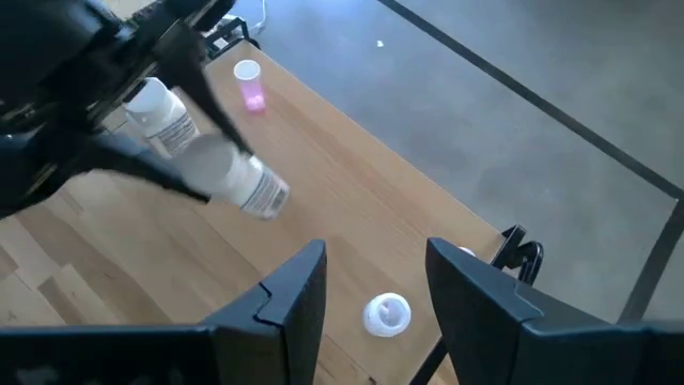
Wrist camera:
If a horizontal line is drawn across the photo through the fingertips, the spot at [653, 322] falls below it.
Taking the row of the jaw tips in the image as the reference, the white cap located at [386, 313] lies below it.
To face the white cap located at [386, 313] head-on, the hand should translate 0.7 inches to the right and 4.8 inches down.
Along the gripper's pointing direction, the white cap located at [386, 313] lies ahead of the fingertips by 4.6 inches.
